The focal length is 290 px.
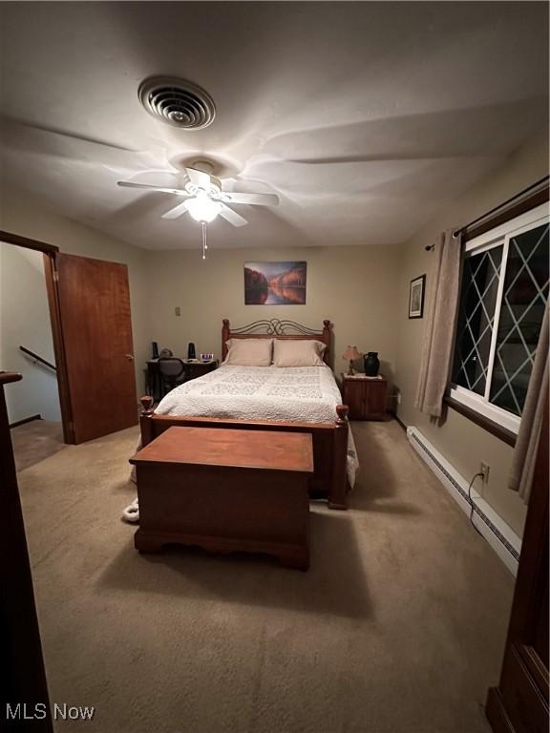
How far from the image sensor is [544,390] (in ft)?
4.14

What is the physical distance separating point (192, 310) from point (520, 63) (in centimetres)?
401

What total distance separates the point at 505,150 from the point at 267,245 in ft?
9.07

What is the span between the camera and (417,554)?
5.49ft

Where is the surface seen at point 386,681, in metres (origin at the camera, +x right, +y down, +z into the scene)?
(0.42, 1.19, 1.08)

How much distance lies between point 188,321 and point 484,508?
13.4 feet

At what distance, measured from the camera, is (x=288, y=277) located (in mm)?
4156

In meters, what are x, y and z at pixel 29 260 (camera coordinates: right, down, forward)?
(-3.09, -1.34, 3.61)

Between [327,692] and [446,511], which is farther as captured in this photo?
[446,511]

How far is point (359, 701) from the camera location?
1026mm

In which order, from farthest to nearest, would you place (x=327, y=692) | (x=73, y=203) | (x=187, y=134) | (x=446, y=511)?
(x=73, y=203) → (x=446, y=511) → (x=187, y=134) → (x=327, y=692)

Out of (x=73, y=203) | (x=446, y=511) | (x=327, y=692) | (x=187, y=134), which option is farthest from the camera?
(x=73, y=203)

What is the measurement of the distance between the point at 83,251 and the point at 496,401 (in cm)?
412

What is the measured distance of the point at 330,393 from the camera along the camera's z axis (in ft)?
7.92

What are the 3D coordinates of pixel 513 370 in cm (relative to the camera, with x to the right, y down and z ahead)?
(155, 3, 187)

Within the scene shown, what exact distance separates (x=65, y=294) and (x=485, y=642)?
12.9 ft

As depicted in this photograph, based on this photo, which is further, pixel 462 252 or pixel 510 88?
pixel 462 252

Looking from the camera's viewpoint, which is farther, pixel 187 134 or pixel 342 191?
pixel 342 191

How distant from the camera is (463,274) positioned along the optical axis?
2.38m

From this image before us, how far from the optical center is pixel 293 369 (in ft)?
11.6

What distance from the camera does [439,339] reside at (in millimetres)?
2436

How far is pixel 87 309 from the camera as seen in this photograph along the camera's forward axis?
3117 mm

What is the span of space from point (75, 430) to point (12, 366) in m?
1.47
